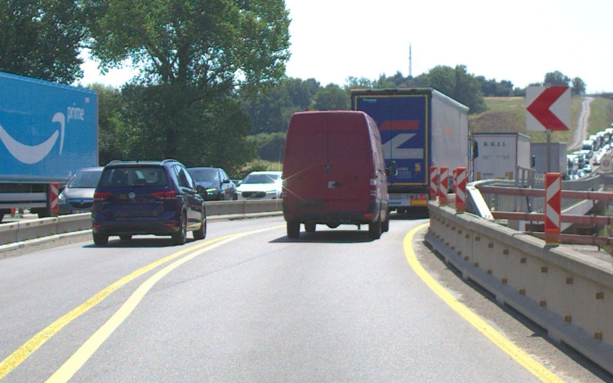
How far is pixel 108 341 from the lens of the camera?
16.3 meters

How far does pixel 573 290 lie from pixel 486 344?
105 cm

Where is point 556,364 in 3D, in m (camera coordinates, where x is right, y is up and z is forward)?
(2.06, -1.42, 14.99)

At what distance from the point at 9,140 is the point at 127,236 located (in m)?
12.6

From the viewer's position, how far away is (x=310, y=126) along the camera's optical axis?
36.3 metres

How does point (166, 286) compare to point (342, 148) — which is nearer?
point (166, 286)

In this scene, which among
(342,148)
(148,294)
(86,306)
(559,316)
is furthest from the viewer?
(342,148)

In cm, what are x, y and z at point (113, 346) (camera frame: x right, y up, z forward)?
(-170, -136, 1580)

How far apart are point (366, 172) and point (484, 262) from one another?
1136cm

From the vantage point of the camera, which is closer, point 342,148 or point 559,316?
point 559,316

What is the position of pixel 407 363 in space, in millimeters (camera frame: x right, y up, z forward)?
(834, -1409, 14874)

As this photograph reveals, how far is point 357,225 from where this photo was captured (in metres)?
36.1

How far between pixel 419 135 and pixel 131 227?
81.0 ft

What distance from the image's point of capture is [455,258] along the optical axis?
3039 cm

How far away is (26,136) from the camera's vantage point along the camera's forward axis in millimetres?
47287

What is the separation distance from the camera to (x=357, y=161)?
3611 cm

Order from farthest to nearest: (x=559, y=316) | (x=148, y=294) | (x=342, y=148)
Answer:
(x=342, y=148)
(x=148, y=294)
(x=559, y=316)

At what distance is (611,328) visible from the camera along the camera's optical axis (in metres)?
14.9

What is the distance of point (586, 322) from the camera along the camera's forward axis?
1596cm

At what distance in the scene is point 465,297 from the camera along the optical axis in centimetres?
2147

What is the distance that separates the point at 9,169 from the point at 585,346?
32127mm

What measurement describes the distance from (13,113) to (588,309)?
32.1 metres

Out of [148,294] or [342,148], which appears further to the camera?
[342,148]
